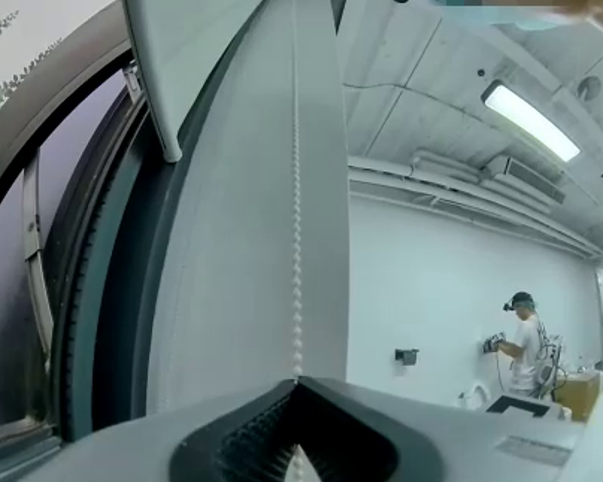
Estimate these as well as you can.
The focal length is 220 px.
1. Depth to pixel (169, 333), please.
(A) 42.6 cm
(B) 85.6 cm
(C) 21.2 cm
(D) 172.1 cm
(C) 21.2 cm
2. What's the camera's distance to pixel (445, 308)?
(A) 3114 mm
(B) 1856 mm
(B) 1856 mm
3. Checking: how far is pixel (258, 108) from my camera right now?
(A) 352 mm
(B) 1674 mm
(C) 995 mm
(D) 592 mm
(A) 352 mm
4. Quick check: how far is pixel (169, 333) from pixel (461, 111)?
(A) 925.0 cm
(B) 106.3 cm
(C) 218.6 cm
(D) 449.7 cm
(C) 218.6 cm
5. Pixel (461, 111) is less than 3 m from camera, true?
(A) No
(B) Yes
(B) Yes
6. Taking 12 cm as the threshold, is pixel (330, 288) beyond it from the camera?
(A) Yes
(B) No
(A) Yes
